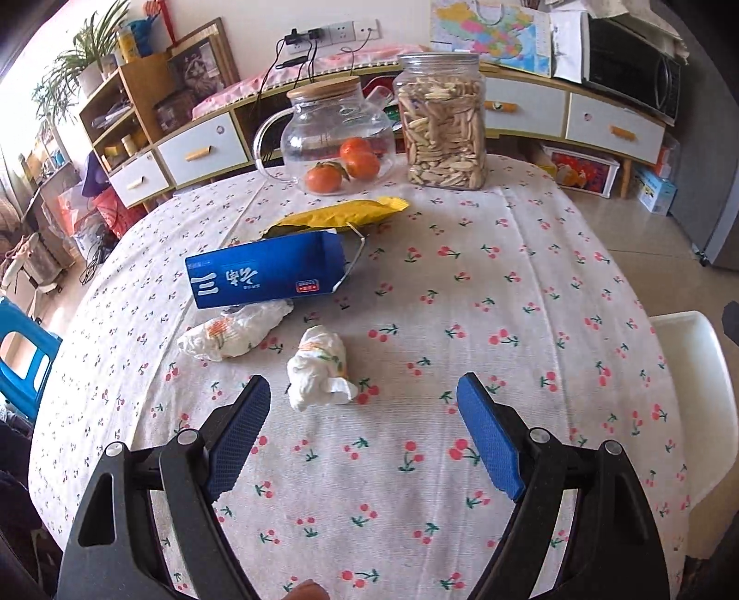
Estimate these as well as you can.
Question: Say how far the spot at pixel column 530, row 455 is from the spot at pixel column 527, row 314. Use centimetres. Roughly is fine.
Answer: It's about 14 centimetres.

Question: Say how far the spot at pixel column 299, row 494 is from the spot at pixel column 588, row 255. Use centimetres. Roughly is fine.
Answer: It's about 30 centimetres.

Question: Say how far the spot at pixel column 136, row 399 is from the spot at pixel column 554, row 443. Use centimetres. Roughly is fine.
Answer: It's about 28 centimetres.

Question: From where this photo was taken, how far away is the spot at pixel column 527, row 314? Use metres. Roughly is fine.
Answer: The camera is 0.18 metres from the spot at pixel column 527, row 314.

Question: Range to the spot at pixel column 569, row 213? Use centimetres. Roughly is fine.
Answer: 24 centimetres from the camera.

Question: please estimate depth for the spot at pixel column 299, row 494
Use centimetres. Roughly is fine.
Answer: Around 13 centimetres.

